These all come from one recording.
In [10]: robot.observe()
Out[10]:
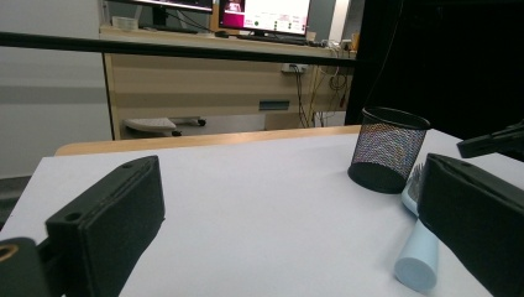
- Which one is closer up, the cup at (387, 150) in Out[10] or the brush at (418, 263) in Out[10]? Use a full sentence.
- Comparing the cup at (387, 150) in Out[10] with the brush at (418, 263) in Out[10], the nearer to the camera is the brush.
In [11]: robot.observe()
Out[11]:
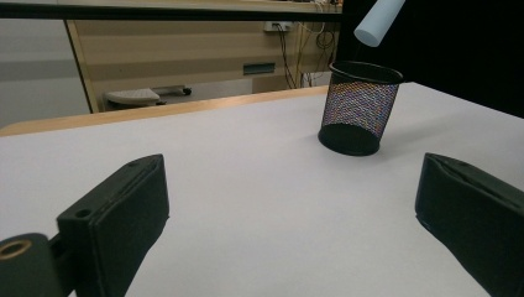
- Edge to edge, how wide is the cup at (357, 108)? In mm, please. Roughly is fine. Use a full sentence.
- To fit around the cup at (357, 108), the fingers should spread 79 millimeters.
